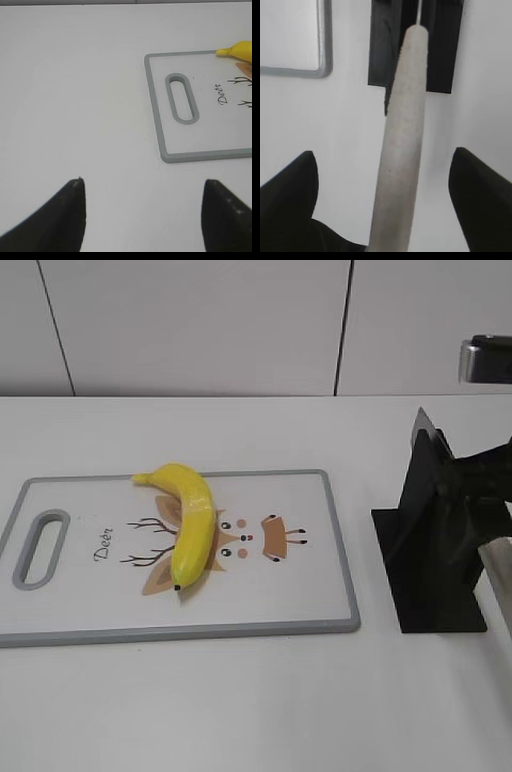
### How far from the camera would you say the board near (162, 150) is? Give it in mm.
396

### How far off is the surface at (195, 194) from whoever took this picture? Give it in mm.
363

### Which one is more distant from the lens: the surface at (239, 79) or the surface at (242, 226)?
surface at (239, 79)

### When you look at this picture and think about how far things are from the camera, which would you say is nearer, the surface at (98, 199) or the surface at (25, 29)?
surface at (98, 199)

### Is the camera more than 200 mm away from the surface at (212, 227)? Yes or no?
No

